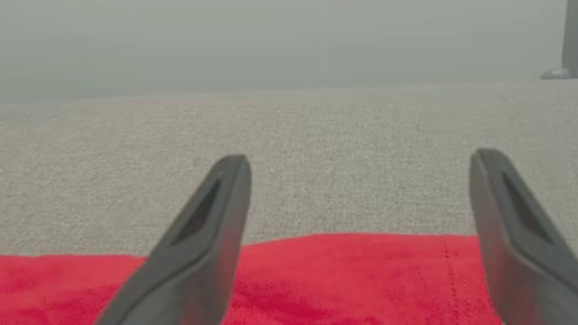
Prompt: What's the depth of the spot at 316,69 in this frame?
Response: In camera coordinates, the spot at 316,69 has a depth of 78.9 centimeters.

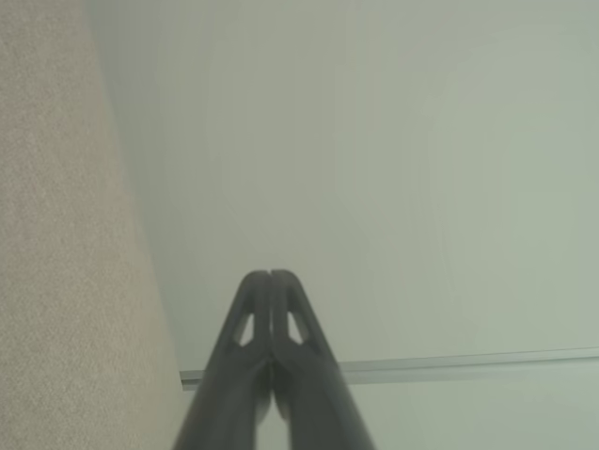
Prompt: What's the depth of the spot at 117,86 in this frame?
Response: In camera coordinates, the spot at 117,86 has a depth of 71.8 centimeters.

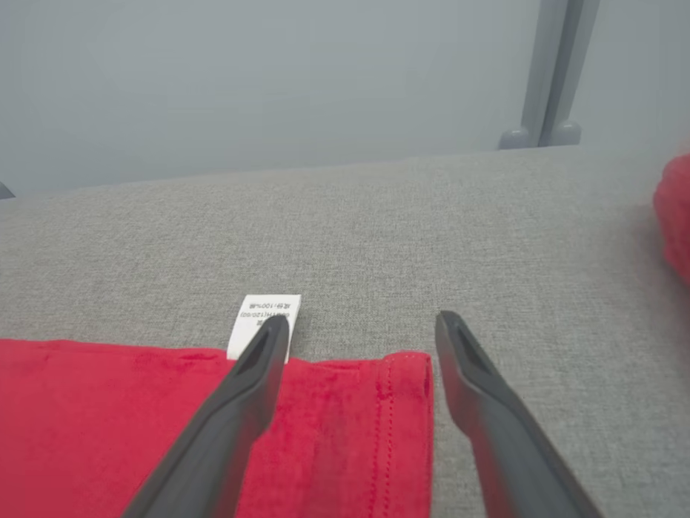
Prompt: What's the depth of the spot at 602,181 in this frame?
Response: In camera coordinates, the spot at 602,181 has a depth of 21.9 centimeters.

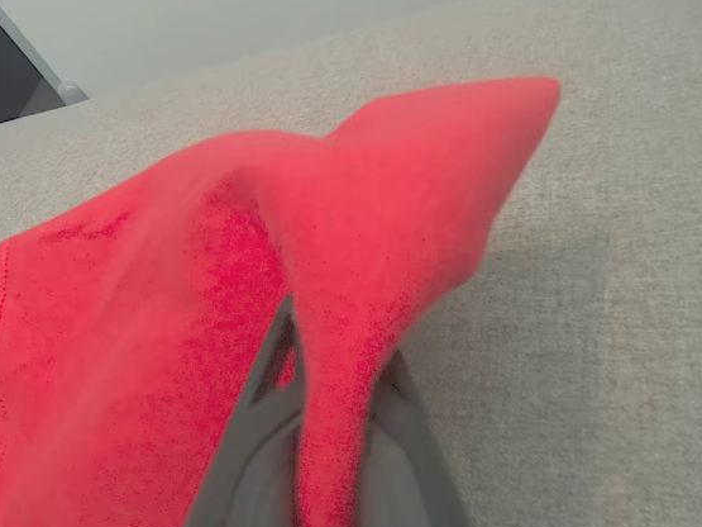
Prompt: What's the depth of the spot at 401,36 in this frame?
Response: In camera coordinates, the spot at 401,36 has a depth of 34.1 centimeters.

